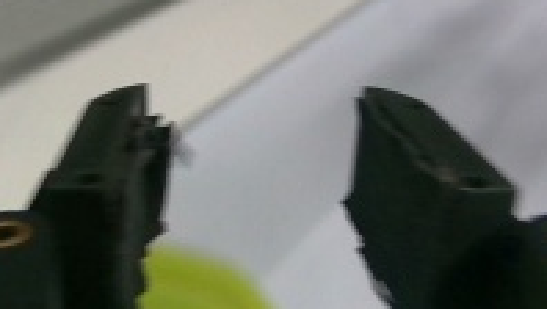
- How far does the camera sit from the point at (x=283, y=172), in cm? Answer in a sentence.
- That's 32.6 cm.
- The point at (x=103, y=282) and the point at (x=352, y=108): which is further from the camera? Answer in a sentence.
- That's the point at (x=352, y=108).
- How far is the point at (x=142, y=233) from where the picture was taken, in cm? Tell me briefly.
- Close to 8.9 cm.
- Please determine how far apart the point at (x=352, y=108) and the point at (x=490, y=53) are. [cm] Tell me briefly.
- Close to 14.2 cm.
- Say which is more distant from the camera: the point at (x=258, y=139) or the point at (x=490, y=53). Answer in a sentence.
- The more distant is the point at (x=490, y=53).
- Please report the distance between the lens and the point at (x=29, y=266). [cm] Answer in a sentence.
- The depth is 6.2 cm.
- Estimate the distance that separates the point at (x=283, y=172) and the point at (x=142, y=233). [cm] Answer in a sentence.
- I'd say 23.9 cm.
- How far is the point at (x=103, y=282) to the point at (x=29, y=266), in cm? Tell me briefly.
- Roughly 1.5 cm.
